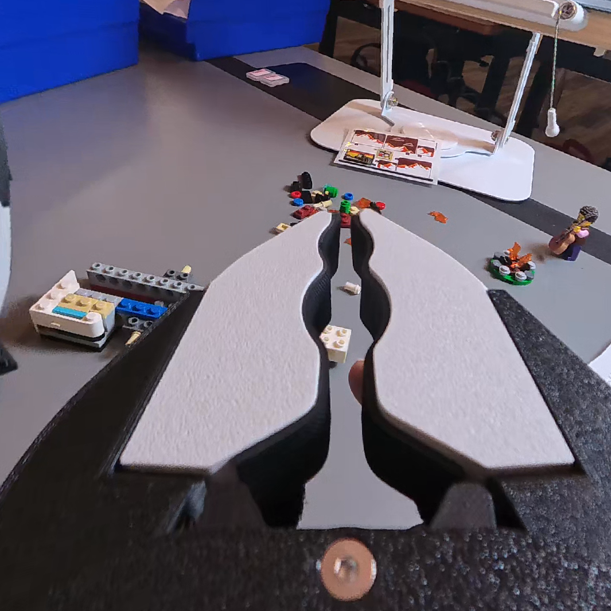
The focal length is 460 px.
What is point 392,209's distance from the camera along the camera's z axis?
0.373 metres

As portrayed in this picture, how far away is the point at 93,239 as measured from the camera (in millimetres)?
313

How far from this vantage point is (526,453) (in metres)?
0.066

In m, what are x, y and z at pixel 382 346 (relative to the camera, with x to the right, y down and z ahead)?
(0.014, 0.007, 0.083)

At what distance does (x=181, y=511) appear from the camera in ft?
0.212

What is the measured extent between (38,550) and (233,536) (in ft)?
0.078

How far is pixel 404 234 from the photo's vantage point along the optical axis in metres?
0.111

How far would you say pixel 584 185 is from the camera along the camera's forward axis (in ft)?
1.441

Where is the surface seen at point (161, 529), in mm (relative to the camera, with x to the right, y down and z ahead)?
(-17, 26, 63)

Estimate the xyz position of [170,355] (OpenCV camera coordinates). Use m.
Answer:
(-0.023, 0.008, 0.085)

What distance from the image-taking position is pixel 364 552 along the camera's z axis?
2.17 inches

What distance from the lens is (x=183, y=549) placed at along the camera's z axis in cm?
5.7

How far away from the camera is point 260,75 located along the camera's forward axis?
22.56 inches
